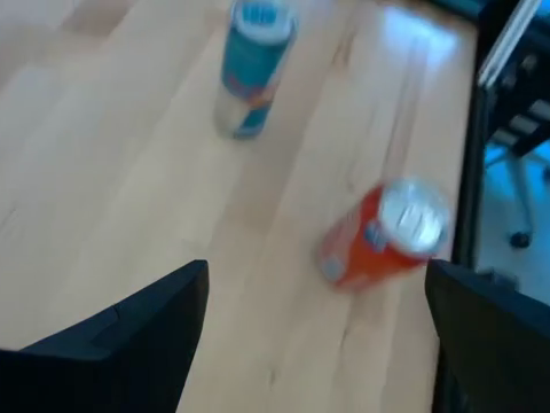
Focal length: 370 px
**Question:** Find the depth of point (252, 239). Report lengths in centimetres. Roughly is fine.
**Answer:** 34 centimetres

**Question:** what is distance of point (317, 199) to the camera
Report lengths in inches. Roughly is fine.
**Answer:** 15 inches

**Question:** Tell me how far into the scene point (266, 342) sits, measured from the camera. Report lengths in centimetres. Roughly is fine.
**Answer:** 31 centimetres

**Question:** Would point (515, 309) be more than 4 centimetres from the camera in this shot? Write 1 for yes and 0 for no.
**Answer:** 1

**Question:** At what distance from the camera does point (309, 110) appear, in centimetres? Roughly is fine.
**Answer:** 42 centimetres

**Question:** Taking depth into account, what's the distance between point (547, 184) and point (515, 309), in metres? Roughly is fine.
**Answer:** 1.94 metres

